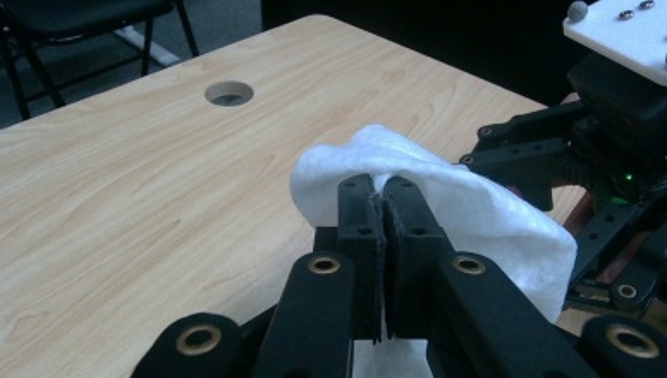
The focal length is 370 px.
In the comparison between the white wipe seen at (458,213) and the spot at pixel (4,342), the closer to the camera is the white wipe seen at (458,213).
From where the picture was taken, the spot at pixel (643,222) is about one hundred forty-seven millimetres away.
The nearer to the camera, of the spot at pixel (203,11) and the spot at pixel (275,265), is the spot at pixel (275,265).
